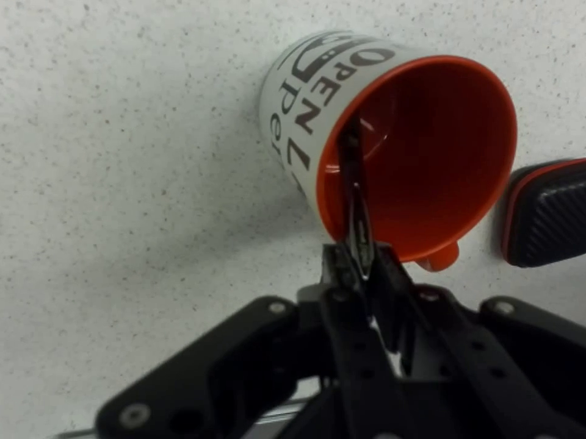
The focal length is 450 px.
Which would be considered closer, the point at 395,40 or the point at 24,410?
the point at 395,40

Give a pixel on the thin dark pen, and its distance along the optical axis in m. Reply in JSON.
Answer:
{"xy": [353, 177], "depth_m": 0.174}

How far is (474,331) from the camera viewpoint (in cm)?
10.5

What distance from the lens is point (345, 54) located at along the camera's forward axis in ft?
0.588

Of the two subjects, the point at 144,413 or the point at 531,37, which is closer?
the point at 144,413

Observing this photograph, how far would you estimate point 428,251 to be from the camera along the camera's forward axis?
0.625 ft

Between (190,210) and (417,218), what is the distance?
5.01 inches

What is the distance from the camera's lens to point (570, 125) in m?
0.309

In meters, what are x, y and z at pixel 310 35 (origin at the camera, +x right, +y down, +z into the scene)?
(0.009, -0.094, 0.230)

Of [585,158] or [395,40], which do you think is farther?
[585,158]

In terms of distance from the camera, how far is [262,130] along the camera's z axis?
238mm

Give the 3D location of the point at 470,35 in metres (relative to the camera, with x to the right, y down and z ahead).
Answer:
(0.100, -0.104, 0.258)

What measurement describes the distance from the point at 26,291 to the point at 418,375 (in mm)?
228

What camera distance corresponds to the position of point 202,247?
271mm

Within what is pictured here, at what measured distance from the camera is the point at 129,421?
8.2 centimetres

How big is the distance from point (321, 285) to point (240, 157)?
0.127m

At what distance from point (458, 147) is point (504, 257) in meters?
0.159

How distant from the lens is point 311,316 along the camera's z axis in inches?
4.97
